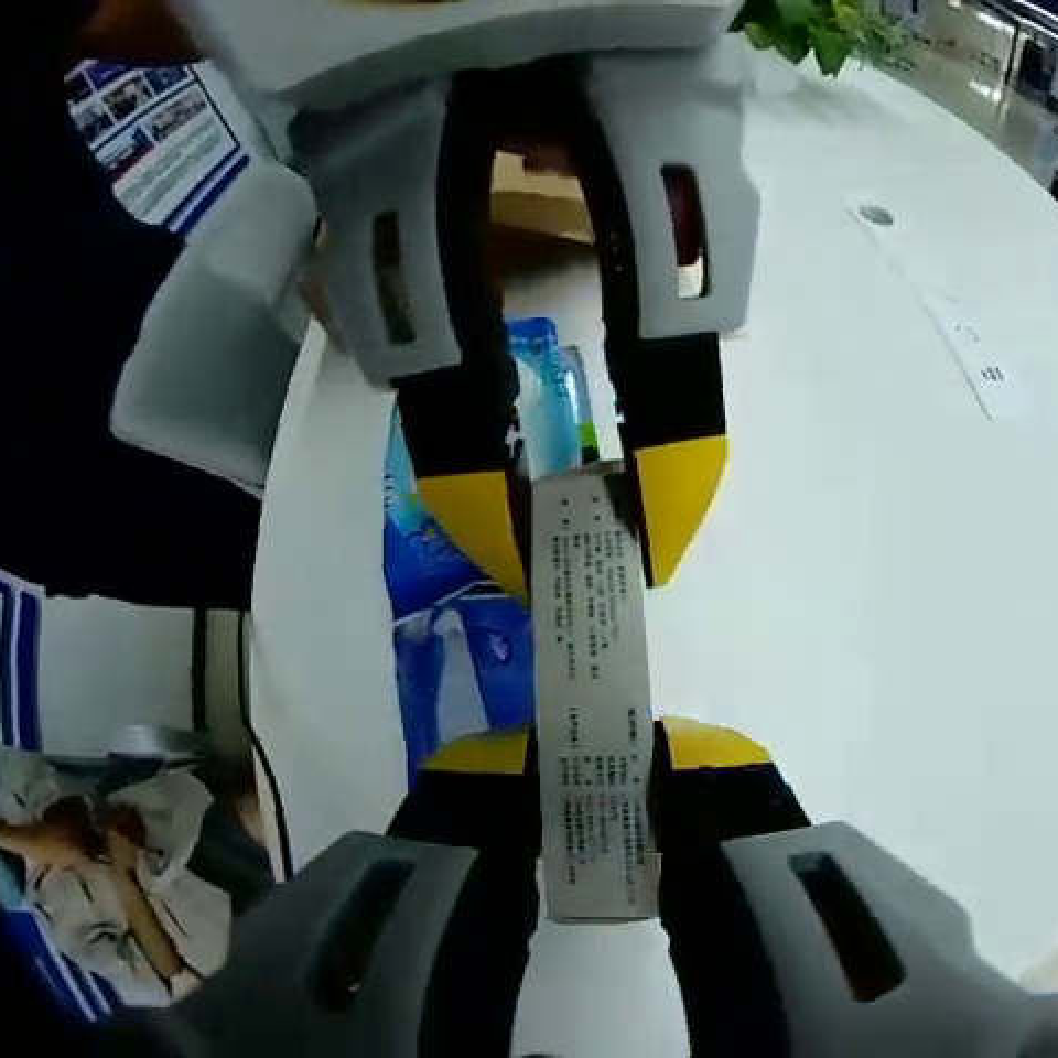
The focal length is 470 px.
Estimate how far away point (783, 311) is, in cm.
29.8
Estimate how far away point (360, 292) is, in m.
0.077
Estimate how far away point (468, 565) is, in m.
0.221
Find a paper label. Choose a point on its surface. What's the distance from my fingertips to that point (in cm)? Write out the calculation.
Where the fingertips would meet: pixel (634, 710), depth: about 12.8 cm
Paper label: pixel (585, 563), depth: about 12.3 cm
Ahead = object depth - fingertip depth = 12.3 - 12.8 = -0.5 cm
Right of the fingertips: about -1.4 cm
Down from the fingertips: about -4.4 cm
Straight-line distance = sqrt(ahead^2 + right^2 + down^2) = sqrt((-0.5)^2 + (-1.4)^2 + (-4.4)^2) = 4.6 cm
